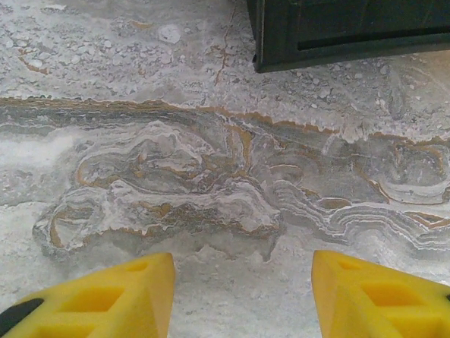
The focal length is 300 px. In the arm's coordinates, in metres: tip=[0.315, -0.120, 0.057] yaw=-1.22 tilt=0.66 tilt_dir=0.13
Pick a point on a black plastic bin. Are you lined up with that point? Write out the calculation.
Black plastic bin: pixel (323, 26)
Where the gripper would land if it went straight down: (225, 252)
Gap right in the picture ≈ 0.031 m
Gap up in the picture ≈ 0.089 m
Picture right, in the arm's axes = (cos(yaw), sin(yaw)) = (cos(-1.22), sin(-1.22)) = (0.344, -0.939)
Picture up, in the arm's axes = (-sin(yaw), cos(yaw)) = (0.939, 0.344)
Move = gap right × picture right + gap up × picture up = 0.031 × (0.344, -0.939) + 0.089 × (0.939, 0.344) = (0.094, 0.002) m
New position = tip + move = (0.315, -0.120) + (0.094, 0.002) = (0.409, -0.118) m
Length of the move = √(0.094² + 0.002²) = 0.094 m
Lined up (within 0.02 m)? 0.094 ≥ 0.02, so no
